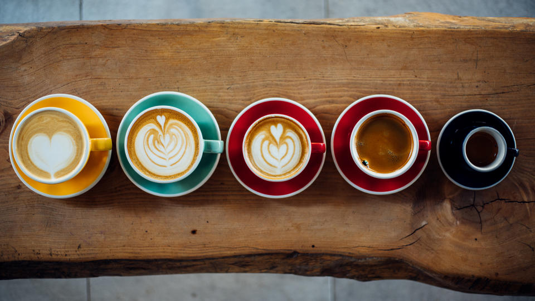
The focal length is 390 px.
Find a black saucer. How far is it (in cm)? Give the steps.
Position in the image: (456, 149)
Edges: (469, 110), (475, 189)
Span in pixels = sqrt((475 - 469)^2 + (189 - 110)^2) = 79 px
True span: about 11.9 cm
Distance = focal length * true span / span in pixels = 390 * 11.9 / 79 = 58.7 cm
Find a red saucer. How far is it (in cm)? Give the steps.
Position in the image: (241, 161)
Edges: (272, 98), (275, 197)
Span in pixels = sqrt((275 - 272)^2 + (197 - 98)^2) = 99 px
True span: about 14.6 cm
Distance = focal length * true span / span in pixels = 390 * 14.6 / 99 = 57.5 cm
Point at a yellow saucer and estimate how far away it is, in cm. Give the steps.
Position in the image: (95, 156)
Edges: (67, 197), (72, 95)
Span in pixels = sqrt((72 - 67)^2 + (197 - 95)^2) = 102 px
True span: about 15.0 cm
Distance = focal length * true span / span in pixels = 390 * 15.0 / 102 = 57.4 cm
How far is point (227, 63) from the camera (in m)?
0.600
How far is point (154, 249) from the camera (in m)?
0.595
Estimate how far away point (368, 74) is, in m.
0.602
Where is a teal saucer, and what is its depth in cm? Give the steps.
Position in the image: (207, 134)
Edges: (169, 196), (175, 92)
Span in pixels = sqrt((175 - 169)^2 + (196 - 92)^2) = 104 px
True span: about 15.2 cm
Distance = focal length * true span / span in pixels = 390 * 15.2 / 104 = 57.0 cm
